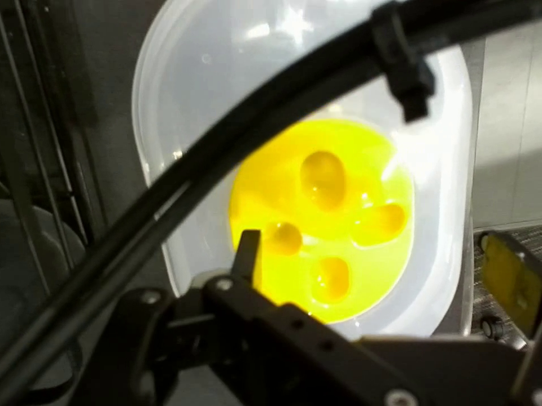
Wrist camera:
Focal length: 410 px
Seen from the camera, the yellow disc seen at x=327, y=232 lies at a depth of 19 centimeters.
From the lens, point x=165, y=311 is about 10 centimeters away.
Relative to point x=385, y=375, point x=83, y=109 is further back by 21 centimeters.
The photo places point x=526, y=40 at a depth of 112 centimeters.
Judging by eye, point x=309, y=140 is 18 centimeters from the camera.
